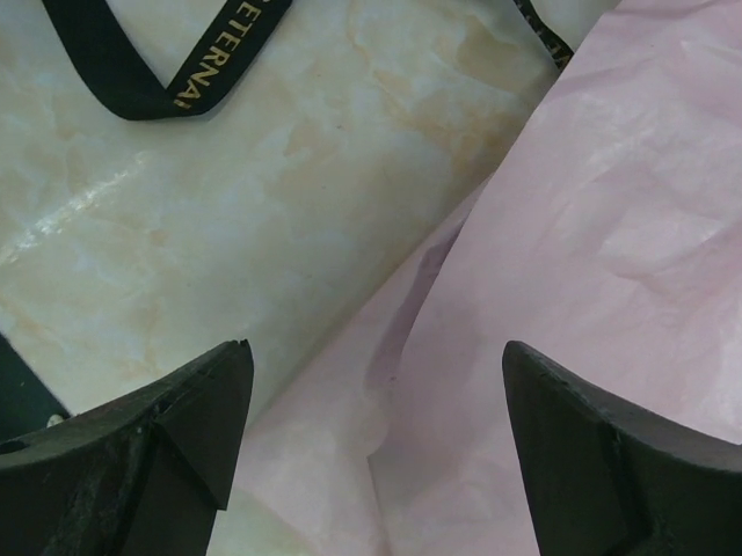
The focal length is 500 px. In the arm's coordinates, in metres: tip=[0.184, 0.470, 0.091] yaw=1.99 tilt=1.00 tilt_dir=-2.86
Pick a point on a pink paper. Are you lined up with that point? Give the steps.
Pink paper: at (663, 254)
Spot straight below the gripper: (347, 347)
Offset right in the image: about 0.107 m
Offset up in the image: about 0.034 m
Image right, in the arm's axes = (cos(yaw), sin(yaw)) = (cos(1.99), sin(1.99)) = (-0.407, 0.913)
Image up, in the arm's axes = (-sin(yaw), cos(yaw)) = (-0.913, -0.407)
Move = offset right * image right + offset up * image up = 0.107 * (-0.407, 0.913) + 0.034 * (-0.913, -0.407) = (-0.075, 0.084) m
Target = tip + move = (0.184, 0.470) + (-0.075, 0.084) = (0.109, 0.554) m
Distance to move = sqrt((-0.075)^2 + 0.084^2) = 0.113 m
Lined up (within 0.02 m)? 0.113 >= 0.02, so no
